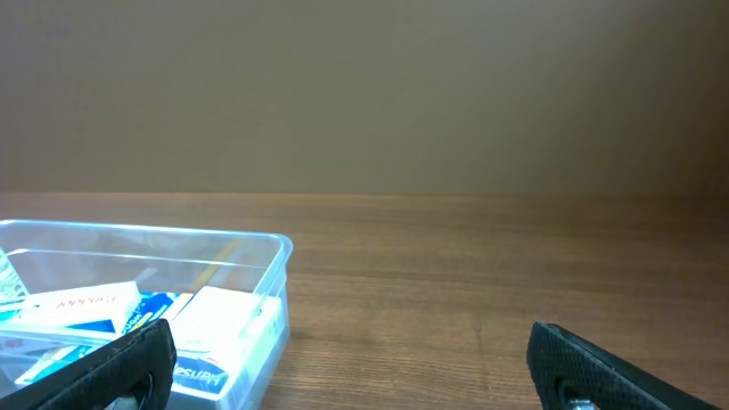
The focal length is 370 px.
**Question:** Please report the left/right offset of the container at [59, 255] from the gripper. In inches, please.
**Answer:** Maybe 12.2 in left.

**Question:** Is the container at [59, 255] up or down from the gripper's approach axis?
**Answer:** It's down in the gripper's frame.

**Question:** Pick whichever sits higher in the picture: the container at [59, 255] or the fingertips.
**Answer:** The container at [59, 255] is higher in the picture.

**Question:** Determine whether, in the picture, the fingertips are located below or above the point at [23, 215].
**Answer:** In the picture, the fingertips are below the point at [23, 215].

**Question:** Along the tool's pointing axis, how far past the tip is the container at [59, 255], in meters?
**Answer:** Close to 0.244 m.

